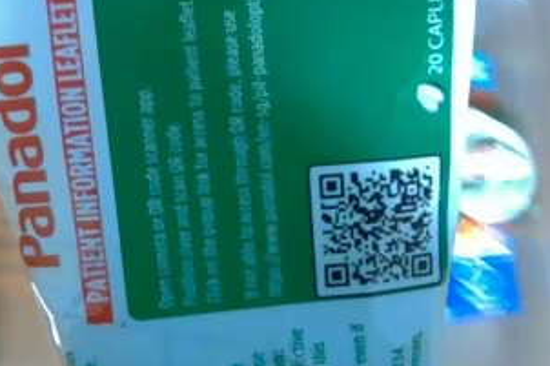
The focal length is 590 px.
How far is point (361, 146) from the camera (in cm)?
5.9
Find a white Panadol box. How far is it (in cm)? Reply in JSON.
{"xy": [212, 51], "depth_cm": 5.6}
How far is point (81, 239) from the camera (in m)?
0.061
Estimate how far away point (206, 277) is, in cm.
6.2
